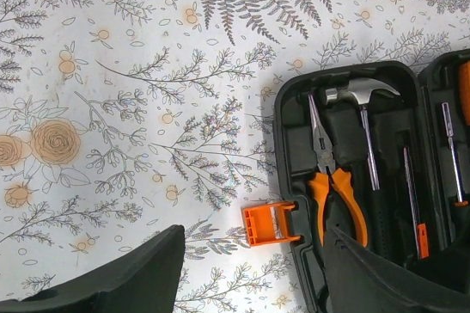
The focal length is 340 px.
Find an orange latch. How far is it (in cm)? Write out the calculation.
Location: (267, 226)
Edges: (268, 203), (274, 243)
Apparent size = √((274 − 268)² + (243 − 203)²) = 40 px
Real size ≈ 3.6 cm
Distance from the camera = focal length × real size / apparent size = 340 × 3.6 / 40 = 30.6 cm
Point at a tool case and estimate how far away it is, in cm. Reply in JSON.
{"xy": [405, 120], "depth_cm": 31.4}
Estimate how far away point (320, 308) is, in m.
0.309
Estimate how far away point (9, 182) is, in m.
0.279
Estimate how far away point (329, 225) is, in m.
0.311
